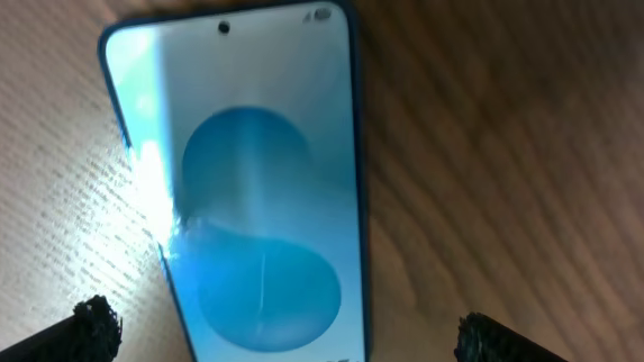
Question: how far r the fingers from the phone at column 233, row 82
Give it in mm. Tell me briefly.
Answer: 75 mm.

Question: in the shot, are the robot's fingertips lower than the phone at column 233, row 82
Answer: Yes.

